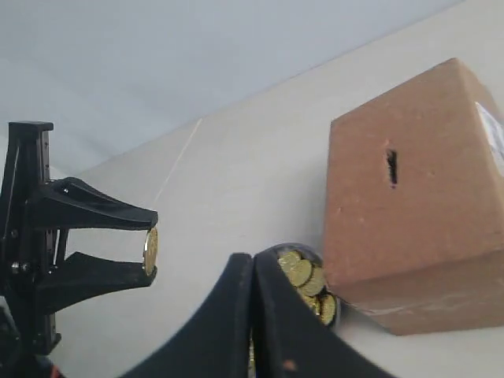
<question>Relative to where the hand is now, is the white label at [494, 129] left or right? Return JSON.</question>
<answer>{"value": "right"}</answer>
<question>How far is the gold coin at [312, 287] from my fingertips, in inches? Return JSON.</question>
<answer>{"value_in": 13.0}</answer>
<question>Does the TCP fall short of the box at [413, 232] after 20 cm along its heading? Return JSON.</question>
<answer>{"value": false}</answer>
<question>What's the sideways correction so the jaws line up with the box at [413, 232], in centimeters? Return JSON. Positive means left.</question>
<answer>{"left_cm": -11.4}</answer>
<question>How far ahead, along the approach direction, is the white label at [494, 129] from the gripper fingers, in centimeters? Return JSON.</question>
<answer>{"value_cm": 18.5}</answer>
